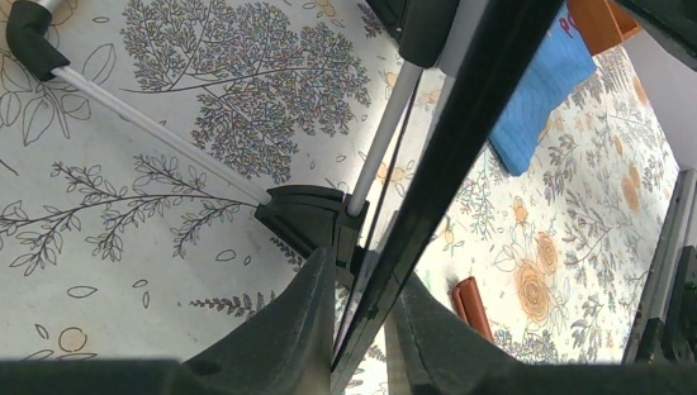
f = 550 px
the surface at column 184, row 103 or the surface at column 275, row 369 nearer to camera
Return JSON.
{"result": "surface at column 275, row 369"}
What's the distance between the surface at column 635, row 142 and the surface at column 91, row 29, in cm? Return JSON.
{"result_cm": 58.7}
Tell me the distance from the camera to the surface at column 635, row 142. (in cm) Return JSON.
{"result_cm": 60.6}
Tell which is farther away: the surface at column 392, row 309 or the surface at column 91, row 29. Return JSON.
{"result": "surface at column 91, row 29"}
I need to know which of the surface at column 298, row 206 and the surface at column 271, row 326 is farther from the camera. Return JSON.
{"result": "surface at column 298, row 206"}
